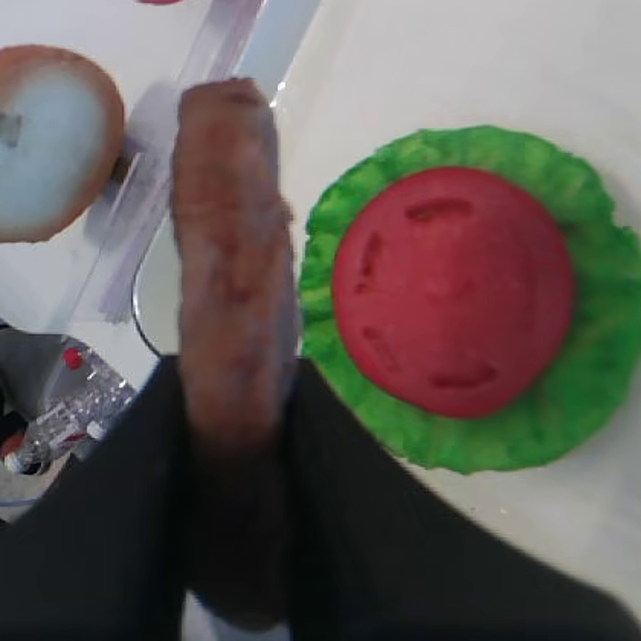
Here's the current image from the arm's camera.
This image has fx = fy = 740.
* **object width the tomato slice at pixel column 454, row 275:** 8.1cm
* **distance camera to the tomato slice at pixel column 454, row 275:** 25.3cm
